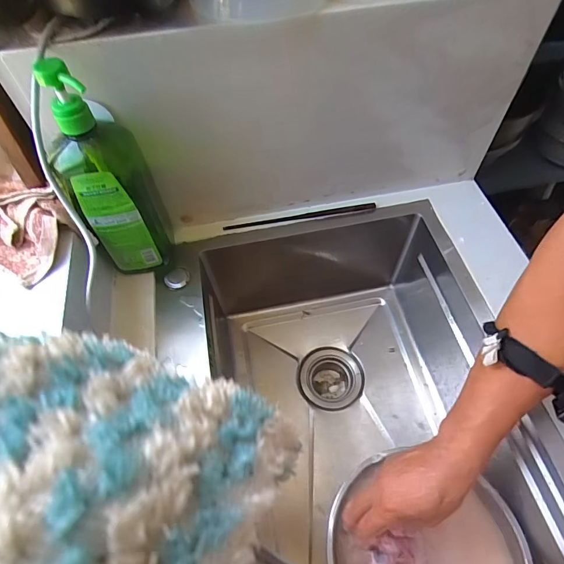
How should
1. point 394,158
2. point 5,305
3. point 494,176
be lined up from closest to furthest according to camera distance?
point 5,305
point 394,158
point 494,176

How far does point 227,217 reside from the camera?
61.4 cm

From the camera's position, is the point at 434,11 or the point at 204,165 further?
the point at 204,165

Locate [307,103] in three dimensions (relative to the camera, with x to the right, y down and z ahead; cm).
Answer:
(3.1, -22.0, 47.7)

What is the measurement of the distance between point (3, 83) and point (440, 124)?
21.01 inches

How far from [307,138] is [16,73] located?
0.333m

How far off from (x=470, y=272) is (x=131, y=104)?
500 mm

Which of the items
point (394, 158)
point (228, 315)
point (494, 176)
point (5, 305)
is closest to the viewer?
point (5, 305)

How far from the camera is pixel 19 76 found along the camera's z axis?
388 millimetres

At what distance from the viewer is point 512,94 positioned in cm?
53.6

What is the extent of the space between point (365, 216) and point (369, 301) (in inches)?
8.00

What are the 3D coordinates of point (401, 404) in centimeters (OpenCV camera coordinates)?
(20.3, 20.9, 66.0)

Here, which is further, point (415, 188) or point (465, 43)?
point (415, 188)

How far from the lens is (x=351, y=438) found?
640 mm

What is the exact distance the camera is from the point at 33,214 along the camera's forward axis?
442mm

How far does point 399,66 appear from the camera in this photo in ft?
1.504

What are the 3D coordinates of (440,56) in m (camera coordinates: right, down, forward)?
(0.189, -0.269, 0.461)

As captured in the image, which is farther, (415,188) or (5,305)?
(415,188)

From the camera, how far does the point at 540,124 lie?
1.080 meters

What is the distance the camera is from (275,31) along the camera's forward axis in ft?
1.309

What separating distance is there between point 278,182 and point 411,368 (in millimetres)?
401

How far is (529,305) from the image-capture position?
1.184 ft

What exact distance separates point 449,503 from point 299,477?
260 mm
